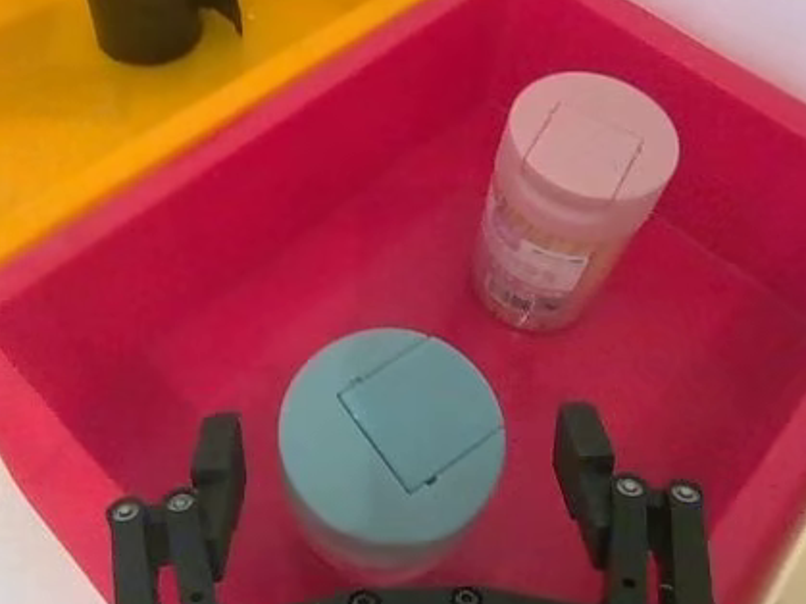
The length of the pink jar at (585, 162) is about 88 millimetres.
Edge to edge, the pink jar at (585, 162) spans 44 millimetres.
